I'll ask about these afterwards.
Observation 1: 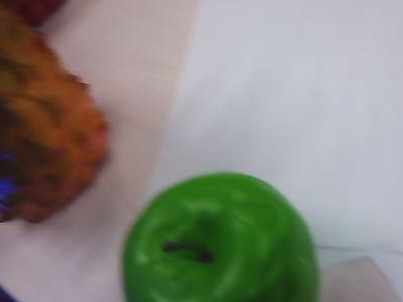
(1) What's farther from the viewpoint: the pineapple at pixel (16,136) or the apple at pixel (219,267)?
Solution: the pineapple
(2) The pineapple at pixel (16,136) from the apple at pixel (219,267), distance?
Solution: around 12.2 centimetres
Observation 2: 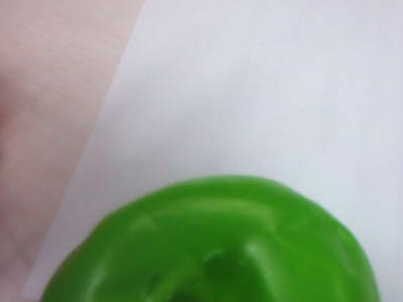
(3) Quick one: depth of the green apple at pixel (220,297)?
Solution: around 8.9 centimetres
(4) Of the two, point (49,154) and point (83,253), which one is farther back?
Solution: point (49,154)
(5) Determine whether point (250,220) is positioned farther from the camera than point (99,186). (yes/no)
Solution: no
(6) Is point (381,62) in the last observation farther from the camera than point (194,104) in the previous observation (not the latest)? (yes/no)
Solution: no
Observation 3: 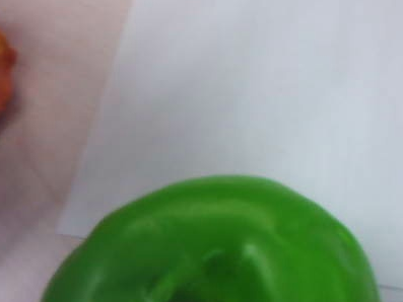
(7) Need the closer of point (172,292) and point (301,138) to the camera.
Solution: point (172,292)
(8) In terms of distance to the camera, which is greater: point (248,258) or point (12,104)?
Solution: point (12,104)
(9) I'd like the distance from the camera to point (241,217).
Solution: around 9.5 centimetres
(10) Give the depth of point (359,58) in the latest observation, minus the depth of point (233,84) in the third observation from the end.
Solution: -11.6 centimetres
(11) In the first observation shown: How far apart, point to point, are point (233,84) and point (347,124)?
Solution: around 8.2 centimetres
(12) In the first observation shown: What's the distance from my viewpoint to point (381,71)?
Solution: around 26.9 centimetres
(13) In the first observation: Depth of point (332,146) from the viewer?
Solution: around 25.2 centimetres
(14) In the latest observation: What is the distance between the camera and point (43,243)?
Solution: around 17.4 centimetres
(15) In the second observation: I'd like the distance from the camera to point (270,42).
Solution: around 21.6 centimetres
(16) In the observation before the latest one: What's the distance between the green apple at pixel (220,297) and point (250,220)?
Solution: around 1.7 centimetres
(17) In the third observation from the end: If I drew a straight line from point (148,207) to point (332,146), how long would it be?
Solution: around 11.6 centimetres
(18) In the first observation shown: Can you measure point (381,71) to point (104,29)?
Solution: around 21.7 centimetres
